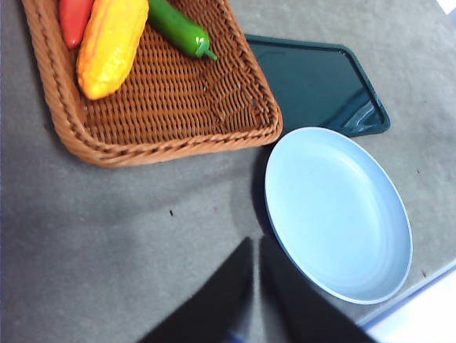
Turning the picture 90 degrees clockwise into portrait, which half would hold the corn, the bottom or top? top
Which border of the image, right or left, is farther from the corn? right
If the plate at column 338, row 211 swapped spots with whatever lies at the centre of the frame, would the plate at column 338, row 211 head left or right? left
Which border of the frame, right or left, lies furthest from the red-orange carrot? right
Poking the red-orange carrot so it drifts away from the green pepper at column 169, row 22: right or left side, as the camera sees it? right
